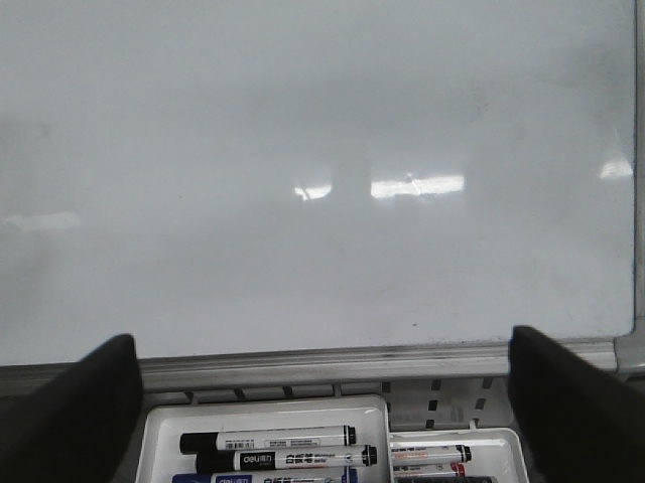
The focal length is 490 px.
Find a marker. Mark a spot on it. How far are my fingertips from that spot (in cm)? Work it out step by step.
Where the fingertips would meet: at (329, 364), depth ≈ 11.7 cm
Marker: at (333, 435), depth ≈ 40.1 cm
Forward = object depth − fingertip depth = 40.1 − 11.7 = 28.4 cm
Right of the fingertips ≈ 0.5 cm
Down from the fingertips ≈ 13.4 cm
Distance = √(forward² + right² + down²) = √(28.4² + 0.5² + 13.4²) = 31.4 cm
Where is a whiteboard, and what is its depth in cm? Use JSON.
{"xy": [252, 175], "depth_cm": 26.6}
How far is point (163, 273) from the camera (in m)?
0.28
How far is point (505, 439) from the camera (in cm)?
46.5
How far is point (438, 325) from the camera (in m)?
0.28
